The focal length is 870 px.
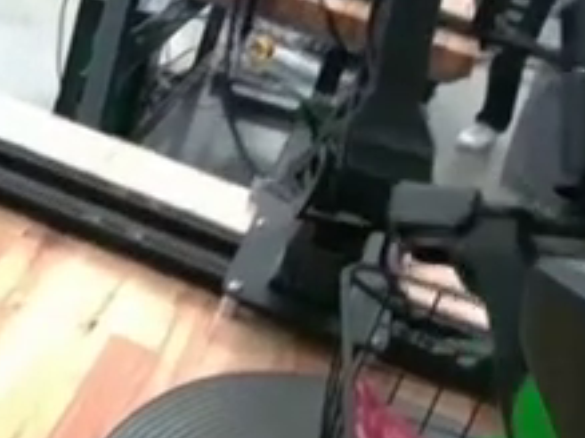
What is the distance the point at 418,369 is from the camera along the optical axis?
2.199 ft

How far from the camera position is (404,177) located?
611 millimetres

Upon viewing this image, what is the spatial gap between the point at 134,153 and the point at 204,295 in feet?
0.650

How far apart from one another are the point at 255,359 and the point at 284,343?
0.034 m

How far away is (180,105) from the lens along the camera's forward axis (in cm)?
263.4

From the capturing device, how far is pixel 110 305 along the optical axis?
620 millimetres

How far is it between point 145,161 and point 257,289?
0.204 m

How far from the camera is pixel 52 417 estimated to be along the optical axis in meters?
0.511

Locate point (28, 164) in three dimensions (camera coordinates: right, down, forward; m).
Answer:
(-0.226, -0.046, 0.714)

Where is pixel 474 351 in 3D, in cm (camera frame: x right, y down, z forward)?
(12.9, 9.6, 67.0)

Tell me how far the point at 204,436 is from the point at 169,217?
0.740ft

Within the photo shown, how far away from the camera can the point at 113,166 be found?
2.495 feet

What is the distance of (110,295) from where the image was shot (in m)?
0.629

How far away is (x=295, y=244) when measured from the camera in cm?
66.6

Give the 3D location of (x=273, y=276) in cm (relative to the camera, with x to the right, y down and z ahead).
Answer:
(-1.7, 4.3, 67.3)

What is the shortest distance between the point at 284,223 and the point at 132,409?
251mm

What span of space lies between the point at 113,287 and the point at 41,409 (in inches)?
5.68

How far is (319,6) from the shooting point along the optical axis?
1590mm
